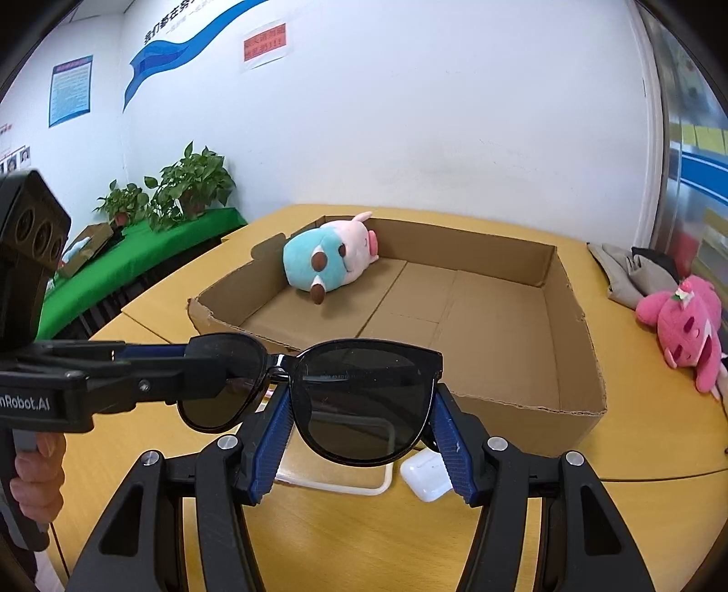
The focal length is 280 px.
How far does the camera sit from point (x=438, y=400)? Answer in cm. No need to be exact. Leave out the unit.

10

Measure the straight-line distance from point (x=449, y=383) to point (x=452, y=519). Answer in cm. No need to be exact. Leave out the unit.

15

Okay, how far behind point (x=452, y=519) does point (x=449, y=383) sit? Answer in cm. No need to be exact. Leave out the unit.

12

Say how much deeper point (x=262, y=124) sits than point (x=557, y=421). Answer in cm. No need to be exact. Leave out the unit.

72

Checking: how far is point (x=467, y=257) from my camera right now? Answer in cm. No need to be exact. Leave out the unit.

47

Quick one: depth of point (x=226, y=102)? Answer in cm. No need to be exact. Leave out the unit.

86

